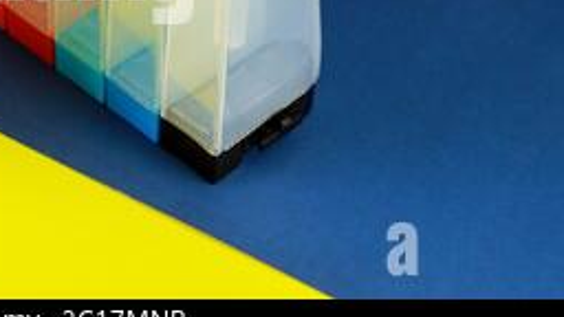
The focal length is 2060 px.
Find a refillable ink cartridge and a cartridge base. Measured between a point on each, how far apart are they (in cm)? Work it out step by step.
Refillable ink cartridge: at (250, 7), depth: about 65.2 cm
Cartridge base: at (241, 148), depth: about 66.2 cm
Offset in the image plane: about 4.5 cm
Depth offset = 66.2 - 65.2 = 1.0 cm
Straight-line distance = sqrt(offset in the image plane^2 + depth offset^2) = sqrt(4.5^2 + 1.0^2) = 4.6 cm
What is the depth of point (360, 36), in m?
0.712
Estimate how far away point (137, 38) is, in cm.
66.9
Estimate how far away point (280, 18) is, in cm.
66.1
